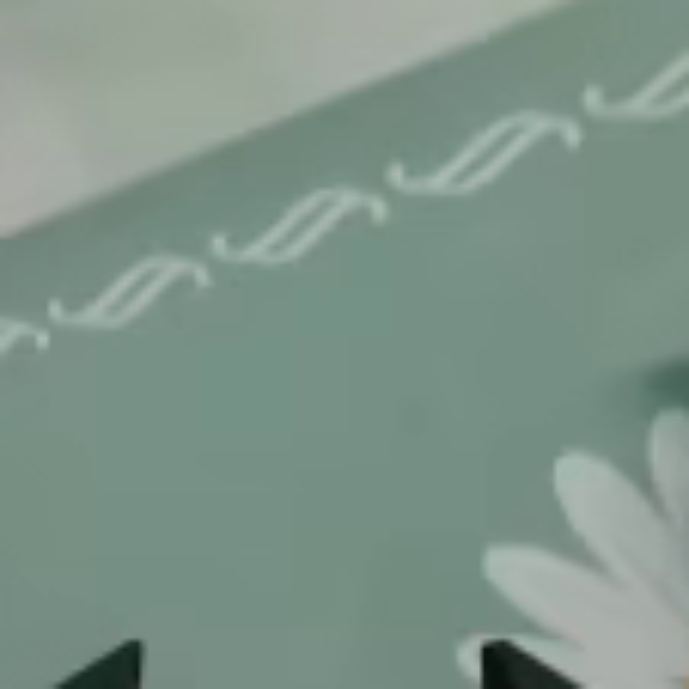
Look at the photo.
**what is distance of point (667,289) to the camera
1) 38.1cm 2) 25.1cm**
2

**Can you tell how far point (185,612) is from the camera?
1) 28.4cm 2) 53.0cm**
1

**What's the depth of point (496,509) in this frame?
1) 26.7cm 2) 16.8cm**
1

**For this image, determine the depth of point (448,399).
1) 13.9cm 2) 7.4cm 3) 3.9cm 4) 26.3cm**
4

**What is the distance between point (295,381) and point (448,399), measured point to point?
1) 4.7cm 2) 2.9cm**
2

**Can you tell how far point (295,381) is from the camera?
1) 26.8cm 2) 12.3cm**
1

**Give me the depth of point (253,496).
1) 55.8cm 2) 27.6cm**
2

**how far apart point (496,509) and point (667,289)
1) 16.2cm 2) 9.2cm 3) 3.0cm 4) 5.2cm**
4

